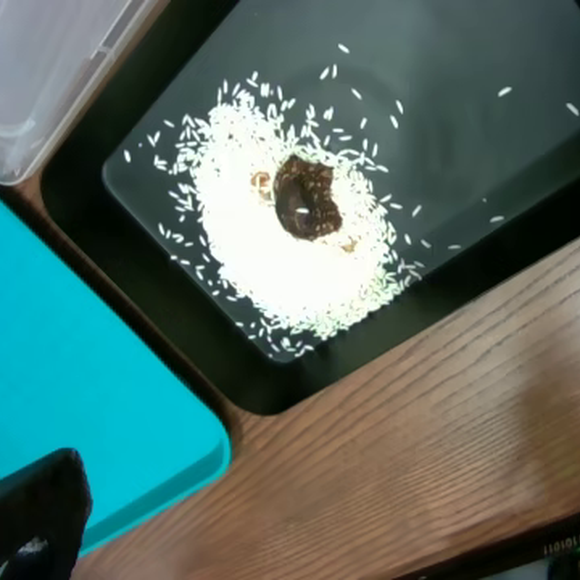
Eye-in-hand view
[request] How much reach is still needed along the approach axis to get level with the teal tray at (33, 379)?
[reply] 27.0 centimetres.
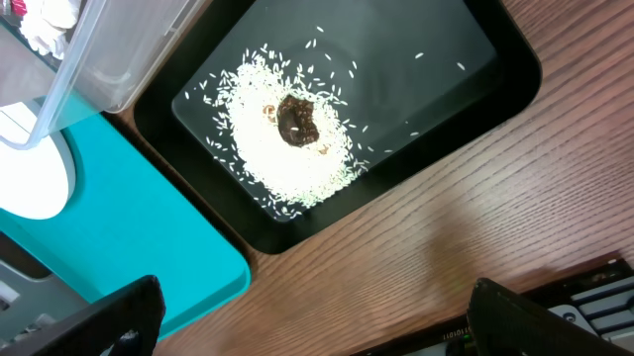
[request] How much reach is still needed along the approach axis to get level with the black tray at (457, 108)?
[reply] 17.6 centimetres.
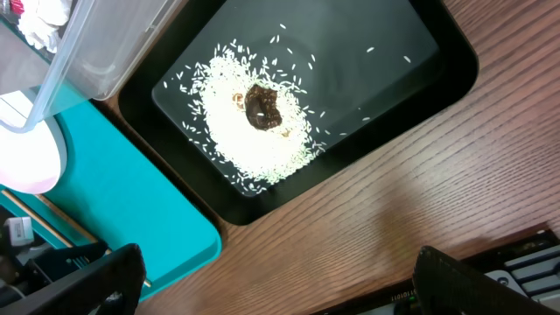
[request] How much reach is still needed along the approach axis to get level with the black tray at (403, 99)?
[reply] 17.6 centimetres.
